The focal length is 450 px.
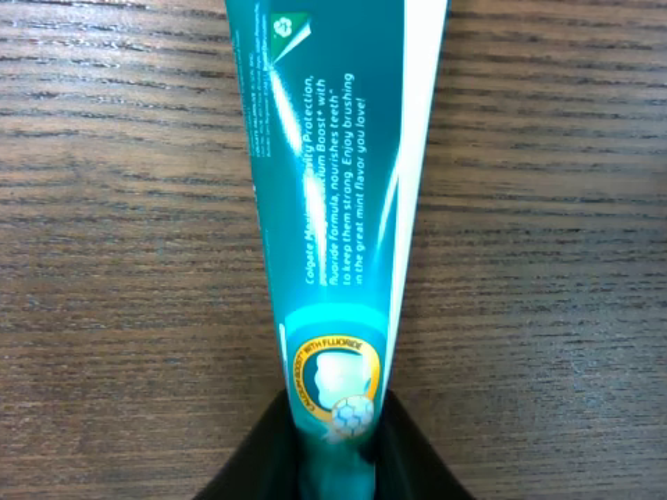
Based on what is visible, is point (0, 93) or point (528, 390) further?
point (528, 390)

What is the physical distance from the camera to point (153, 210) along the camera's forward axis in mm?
82

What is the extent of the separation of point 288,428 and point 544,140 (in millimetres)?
67

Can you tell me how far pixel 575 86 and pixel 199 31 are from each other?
64mm

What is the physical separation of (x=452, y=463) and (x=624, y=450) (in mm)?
42

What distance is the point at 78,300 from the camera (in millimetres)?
87

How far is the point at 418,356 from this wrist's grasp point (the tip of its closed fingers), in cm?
2.1

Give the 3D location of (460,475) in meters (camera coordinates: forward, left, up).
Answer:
(0.107, -0.030, -0.054)

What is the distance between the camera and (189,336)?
0.297 ft

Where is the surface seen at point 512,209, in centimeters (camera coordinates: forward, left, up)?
(8.4, -3.4, 0.8)

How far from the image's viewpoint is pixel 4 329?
3.49 inches

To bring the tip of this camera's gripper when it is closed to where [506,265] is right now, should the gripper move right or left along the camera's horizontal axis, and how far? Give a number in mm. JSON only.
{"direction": "right", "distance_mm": 33}

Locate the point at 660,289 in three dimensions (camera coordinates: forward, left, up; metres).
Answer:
(0.092, -0.068, -0.008)

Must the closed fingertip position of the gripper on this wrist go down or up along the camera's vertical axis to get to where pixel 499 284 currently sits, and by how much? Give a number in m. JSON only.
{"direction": "up", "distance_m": 0.027}

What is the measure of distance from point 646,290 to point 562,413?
33mm

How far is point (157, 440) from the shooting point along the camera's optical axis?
9.9 centimetres

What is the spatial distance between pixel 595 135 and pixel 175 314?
0.281 feet

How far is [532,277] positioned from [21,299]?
10.0 cm

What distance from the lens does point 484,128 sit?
0.259ft

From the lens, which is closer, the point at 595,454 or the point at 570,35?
the point at 570,35

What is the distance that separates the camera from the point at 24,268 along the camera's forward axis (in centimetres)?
8.4

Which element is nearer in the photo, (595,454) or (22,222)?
(22,222)

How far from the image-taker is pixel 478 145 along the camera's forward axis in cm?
8.0

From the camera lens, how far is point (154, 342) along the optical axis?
9.1cm

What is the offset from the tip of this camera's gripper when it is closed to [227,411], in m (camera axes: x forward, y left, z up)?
(0.002, 0.024, -0.001)
